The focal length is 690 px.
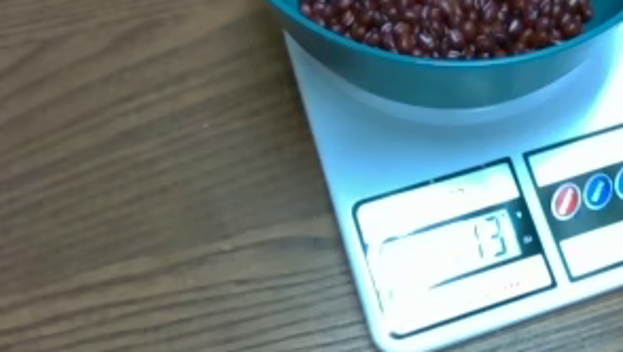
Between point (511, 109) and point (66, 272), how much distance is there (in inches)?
7.60

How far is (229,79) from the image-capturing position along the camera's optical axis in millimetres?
331

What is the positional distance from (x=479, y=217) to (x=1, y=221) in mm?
199

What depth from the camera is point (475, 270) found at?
262 millimetres

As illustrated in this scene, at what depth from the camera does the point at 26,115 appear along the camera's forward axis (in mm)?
336

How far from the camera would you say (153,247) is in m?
0.30

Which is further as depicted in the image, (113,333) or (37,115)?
(37,115)

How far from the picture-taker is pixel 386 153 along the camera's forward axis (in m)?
0.28

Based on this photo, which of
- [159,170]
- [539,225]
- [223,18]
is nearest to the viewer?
[539,225]

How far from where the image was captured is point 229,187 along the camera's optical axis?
309 millimetres

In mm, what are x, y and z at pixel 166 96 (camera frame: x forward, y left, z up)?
(331, 64, 36)

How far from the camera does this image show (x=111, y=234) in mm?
308

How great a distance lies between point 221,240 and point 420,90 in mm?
115

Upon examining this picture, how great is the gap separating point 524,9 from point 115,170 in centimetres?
18.7

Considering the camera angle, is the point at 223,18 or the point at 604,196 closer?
the point at 604,196

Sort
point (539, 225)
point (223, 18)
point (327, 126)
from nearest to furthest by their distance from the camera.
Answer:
point (539, 225) < point (327, 126) < point (223, 18)

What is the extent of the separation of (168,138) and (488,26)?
149 millimetres

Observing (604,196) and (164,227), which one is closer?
(604,196)

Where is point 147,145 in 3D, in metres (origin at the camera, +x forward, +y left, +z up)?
(0.322, 0.070, 0.014)

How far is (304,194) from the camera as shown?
302 mm

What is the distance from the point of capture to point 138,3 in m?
0.35

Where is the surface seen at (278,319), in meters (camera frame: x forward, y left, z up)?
(0.283, 0.012, -0.057)

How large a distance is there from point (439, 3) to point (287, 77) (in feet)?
0.29
